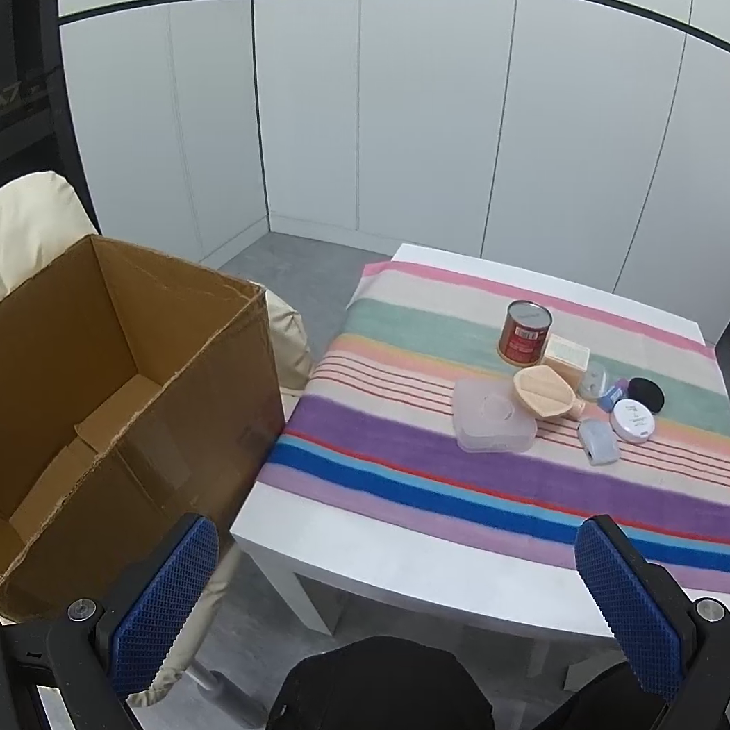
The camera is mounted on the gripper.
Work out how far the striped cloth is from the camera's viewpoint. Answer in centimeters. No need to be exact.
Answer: 42 cm
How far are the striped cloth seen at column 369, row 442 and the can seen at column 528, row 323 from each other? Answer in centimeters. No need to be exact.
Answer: 23 cm
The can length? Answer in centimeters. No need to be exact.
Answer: 8 cm
